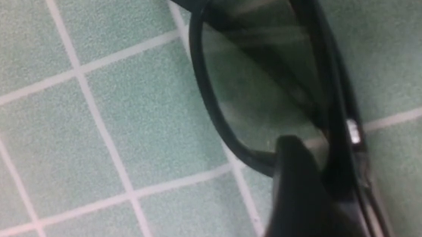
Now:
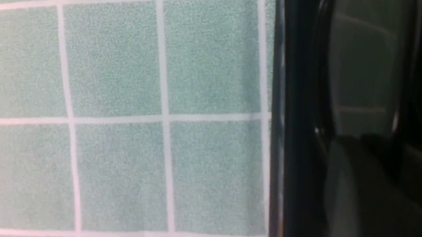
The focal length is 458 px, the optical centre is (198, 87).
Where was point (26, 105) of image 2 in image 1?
out of view
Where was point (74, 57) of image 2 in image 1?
out of view
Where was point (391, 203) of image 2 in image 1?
on the gripper
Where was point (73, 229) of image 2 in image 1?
out of view
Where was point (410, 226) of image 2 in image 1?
on the gripper
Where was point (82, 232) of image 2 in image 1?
out of view
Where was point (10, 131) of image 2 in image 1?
out of view
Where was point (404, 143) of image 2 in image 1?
on the gripper
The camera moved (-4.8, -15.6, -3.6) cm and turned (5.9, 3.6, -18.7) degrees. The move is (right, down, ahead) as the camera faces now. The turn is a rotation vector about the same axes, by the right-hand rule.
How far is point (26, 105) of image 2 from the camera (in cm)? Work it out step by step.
Match in image 1: out of view, so can't triangulate
Depth ≈ 18.9 cm
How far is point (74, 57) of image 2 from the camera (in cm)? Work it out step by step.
Match in image 1: out of view, so can't triangulate
Depth ≈ 18.4 cm
